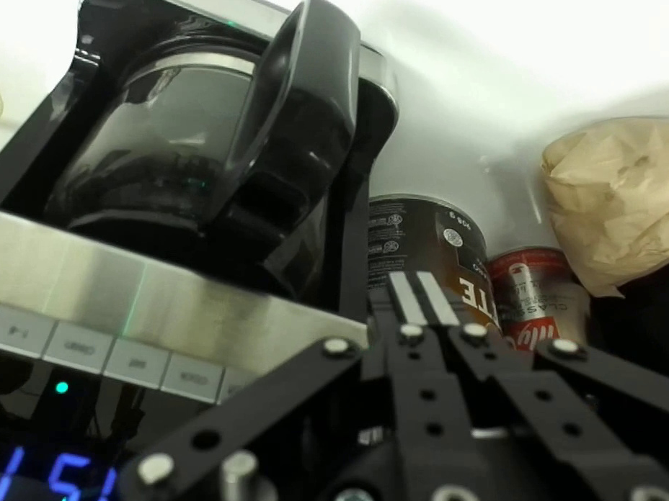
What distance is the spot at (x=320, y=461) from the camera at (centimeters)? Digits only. 11.8
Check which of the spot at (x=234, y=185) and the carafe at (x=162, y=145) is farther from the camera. carafe at (x=162, y=145)
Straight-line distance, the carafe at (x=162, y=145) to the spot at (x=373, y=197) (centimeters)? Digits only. 23.9
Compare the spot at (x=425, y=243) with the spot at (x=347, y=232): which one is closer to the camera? spot at (x=347, y=232)
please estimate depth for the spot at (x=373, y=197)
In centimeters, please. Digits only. 46.9
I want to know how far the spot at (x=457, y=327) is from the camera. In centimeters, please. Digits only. 13.4
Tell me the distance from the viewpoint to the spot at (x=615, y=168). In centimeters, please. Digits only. 37.4
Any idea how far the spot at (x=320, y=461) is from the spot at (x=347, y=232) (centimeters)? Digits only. 20.4
